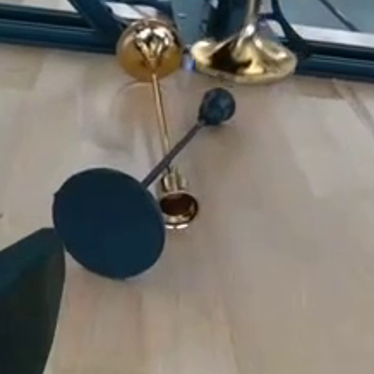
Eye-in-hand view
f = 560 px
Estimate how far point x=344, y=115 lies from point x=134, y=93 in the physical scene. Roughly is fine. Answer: 9 in
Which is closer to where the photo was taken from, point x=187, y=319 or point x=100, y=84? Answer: point x=187, y=319
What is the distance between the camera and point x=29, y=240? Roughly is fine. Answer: 4 in
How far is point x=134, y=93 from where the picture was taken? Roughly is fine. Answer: 21 in
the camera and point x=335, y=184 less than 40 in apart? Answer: yep
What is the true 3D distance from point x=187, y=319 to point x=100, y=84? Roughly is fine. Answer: 12 in
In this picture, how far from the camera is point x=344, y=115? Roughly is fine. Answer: 23 in
